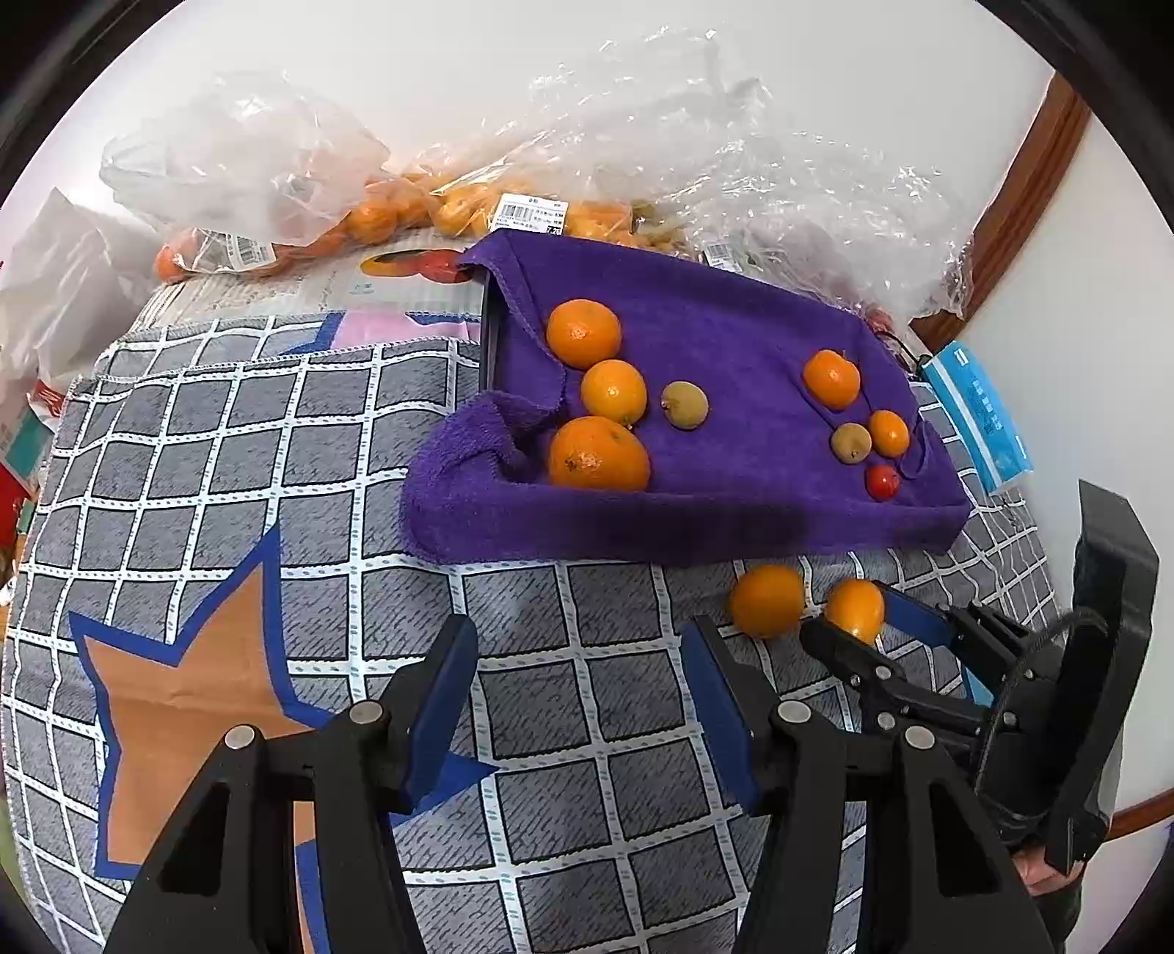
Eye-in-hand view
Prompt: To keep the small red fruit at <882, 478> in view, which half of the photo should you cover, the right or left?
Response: left

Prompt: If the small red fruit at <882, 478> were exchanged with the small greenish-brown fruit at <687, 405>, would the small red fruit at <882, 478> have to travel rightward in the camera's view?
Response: no

